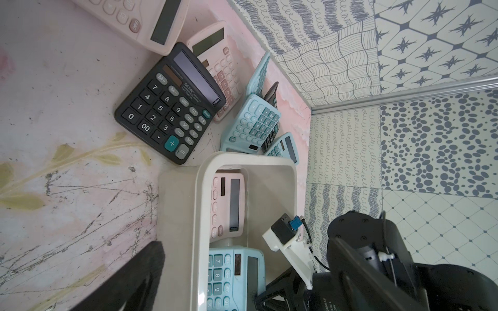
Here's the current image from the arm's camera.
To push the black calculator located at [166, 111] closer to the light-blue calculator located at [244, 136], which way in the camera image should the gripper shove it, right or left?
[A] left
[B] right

B

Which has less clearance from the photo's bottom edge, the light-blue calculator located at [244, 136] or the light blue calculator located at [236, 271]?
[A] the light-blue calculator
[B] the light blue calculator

B

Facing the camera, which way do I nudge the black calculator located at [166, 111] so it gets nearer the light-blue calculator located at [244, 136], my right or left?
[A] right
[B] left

B

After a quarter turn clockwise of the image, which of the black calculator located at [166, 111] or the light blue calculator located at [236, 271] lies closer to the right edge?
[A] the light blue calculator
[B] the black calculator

B

